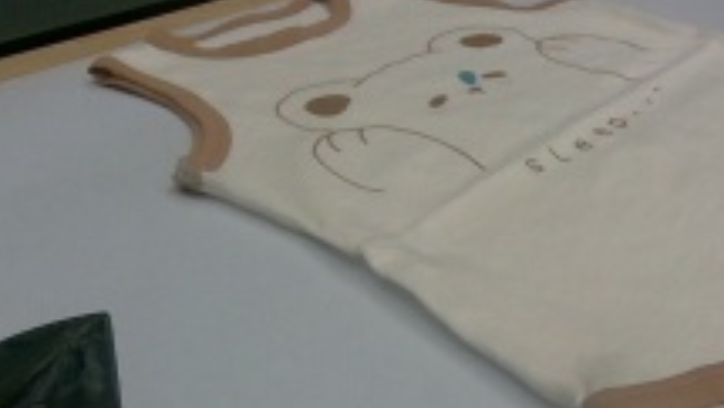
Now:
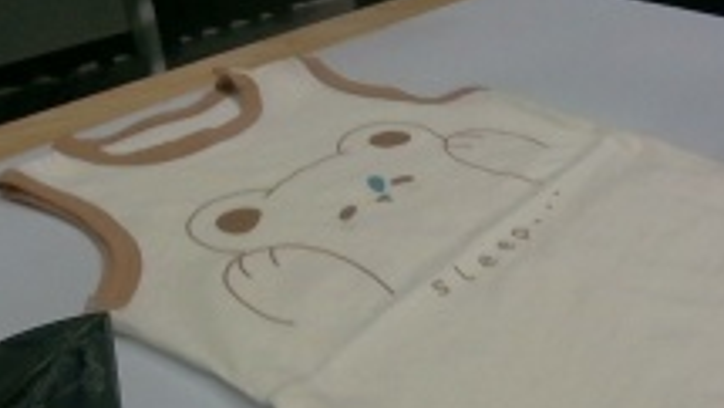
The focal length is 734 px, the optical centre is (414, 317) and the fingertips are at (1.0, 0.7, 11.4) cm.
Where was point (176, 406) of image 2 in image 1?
[263, 257]
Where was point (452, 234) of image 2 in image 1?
[546, 121]
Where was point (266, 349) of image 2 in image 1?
[355, 210]
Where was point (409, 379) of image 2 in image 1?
[501, 241]
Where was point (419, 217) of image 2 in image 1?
[511, 106]
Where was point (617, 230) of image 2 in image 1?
[723, 122]
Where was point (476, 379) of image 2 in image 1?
[572, 244]
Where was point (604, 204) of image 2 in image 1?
[708, 99]
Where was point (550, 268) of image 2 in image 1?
[650, 152]
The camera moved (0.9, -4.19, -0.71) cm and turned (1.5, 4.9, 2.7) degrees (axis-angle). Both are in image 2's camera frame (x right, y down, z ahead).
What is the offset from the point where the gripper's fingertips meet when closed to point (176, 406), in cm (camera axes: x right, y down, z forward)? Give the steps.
Match in image 1: (263, 257)
Lens distortion: small
With the camera's turn undone = (263, 257) rotated by (-1.5, -4.9, -2.7) degrees = (194, 284)
Shift in y = 284 - 406 = -122 px
Pixels from centre = 284 - 317 = -33 px
Depth = (focal length × move down - pixels from centre × move ahead) / shift = (734 × (-4.19) - (-33) × (-0.71)) / (-122) = (-3075.46 - 23.43) / (-122) = -3098.89 / (-122) = 25.4 cm
Right of the camera = (x - centre x) × depth / focal length = (176 - 414) × 25.4 / 734 = -8.2 cm
Down from the camera = (y - centre y) × depth / focal length = (406 - 317) × 25.4 / 734 = 3.1 cm
From the fingertips = (right, down, depth) - fingertips = (-8.2, 3.1, 25.4) - (1.0, 0.7, 11.4) = (-9.2, 2.4, 14.0) cm
Between the fingers? no
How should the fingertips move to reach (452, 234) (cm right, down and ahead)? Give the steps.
Match in image 1: (546, 121)
Lens distortion: small
With the camera's turn undone = (546, 121) rotated by (-1.5, -4.9, -2.7) degrees = (473, 139)
Shift in y = 139 - 234 = -95 px
Pixels from centre = 139 - 317 = -178 px
Depth = (focal length × move down - pixels from centre × move ahead) / shift = (734 × (-4.19) - (-178) × (-0.71)) / (-95) = (-3075.46 - 126.38) / (-95) = -3201.84 / (-95) = 33.7 cm
Right of the camera = (x - centre x) × depth / focal length = (452 - 414) × 33.7 / 734 = 1.7 cm
Down from the camera = (y - centre y) × depth / focal length = (234 - 317) × 33.7 / 734 = -3.8 cm
From the fingertips = (right, down, depth) - fingertips = (1.7, -3.8, 33.7) - (1.0, 0.7, 11.4) = (0.7, -4.5, 22.3) cm
Between the fingers? no
